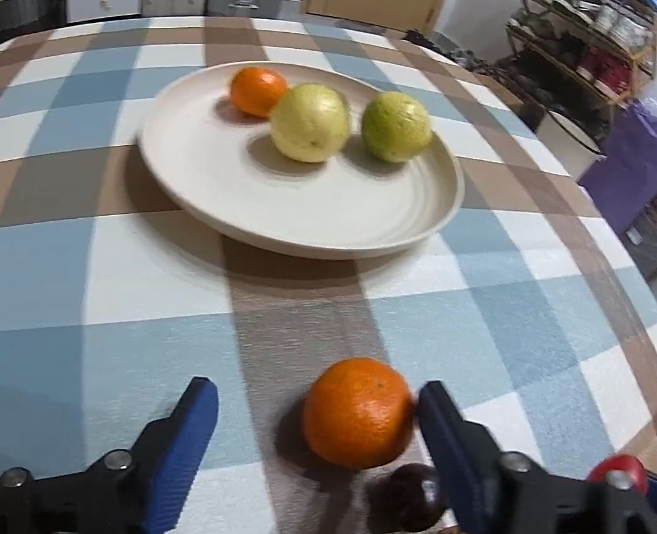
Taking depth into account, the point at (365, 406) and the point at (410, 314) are 80 mm apart.
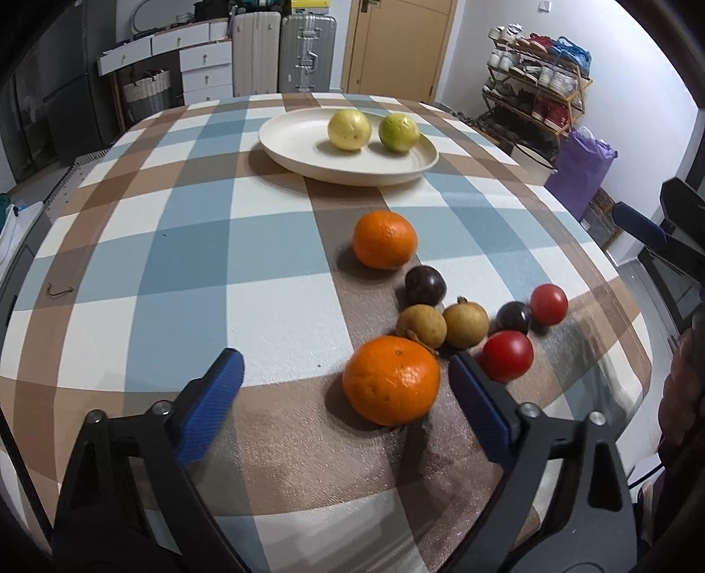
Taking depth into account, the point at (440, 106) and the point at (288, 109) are 2418 mm apart.
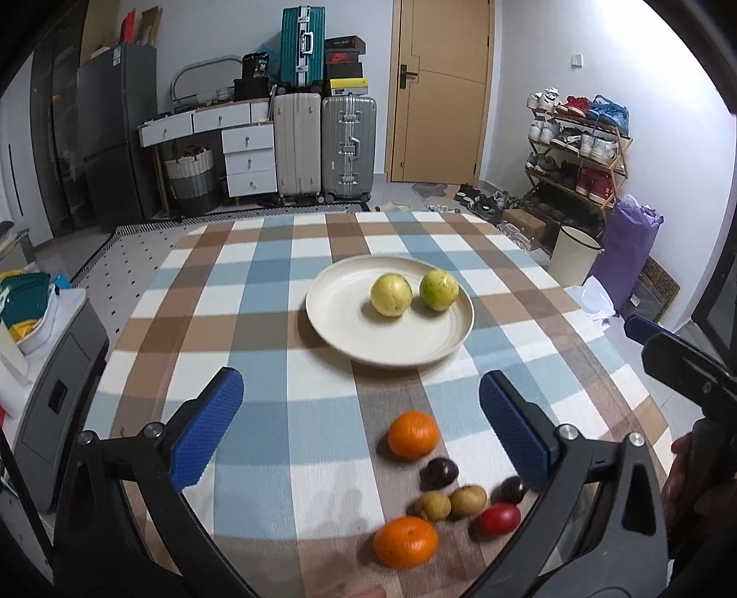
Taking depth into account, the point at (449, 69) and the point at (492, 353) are 2514 mm apart.
